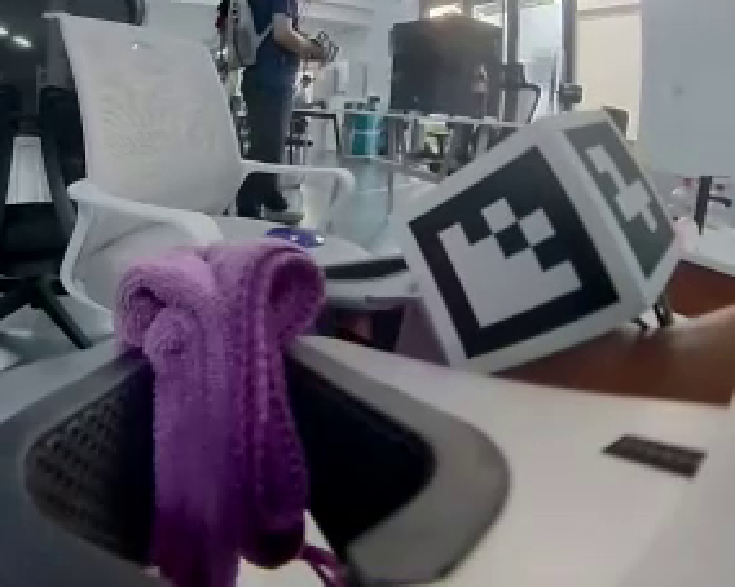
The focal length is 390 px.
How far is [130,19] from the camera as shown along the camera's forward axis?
58.4cm

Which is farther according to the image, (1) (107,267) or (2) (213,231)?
(1) (107,267)

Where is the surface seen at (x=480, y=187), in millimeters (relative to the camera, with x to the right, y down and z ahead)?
(38, -33, 134)

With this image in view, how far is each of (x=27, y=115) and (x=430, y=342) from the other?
0.880 meters

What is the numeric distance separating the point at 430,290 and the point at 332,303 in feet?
0.182

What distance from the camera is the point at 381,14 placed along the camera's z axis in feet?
17.020

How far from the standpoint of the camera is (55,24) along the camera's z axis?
17.28 inches

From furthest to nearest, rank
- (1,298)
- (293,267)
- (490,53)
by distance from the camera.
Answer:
(490,53), (1,298), (293,267)

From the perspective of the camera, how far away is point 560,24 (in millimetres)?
3821

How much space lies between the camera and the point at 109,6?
20.83 inches

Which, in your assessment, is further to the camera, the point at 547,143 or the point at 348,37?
the point at 348,37

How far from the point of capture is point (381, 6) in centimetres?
514.6

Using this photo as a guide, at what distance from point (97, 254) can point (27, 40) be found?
47.7cm

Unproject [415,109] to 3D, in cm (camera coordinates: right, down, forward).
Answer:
(27.6, -85.9, 184.2)

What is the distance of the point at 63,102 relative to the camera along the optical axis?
587mm

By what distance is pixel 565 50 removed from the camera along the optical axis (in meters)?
3.883

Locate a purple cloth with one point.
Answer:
(223,404)

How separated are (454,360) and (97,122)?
2.092ft
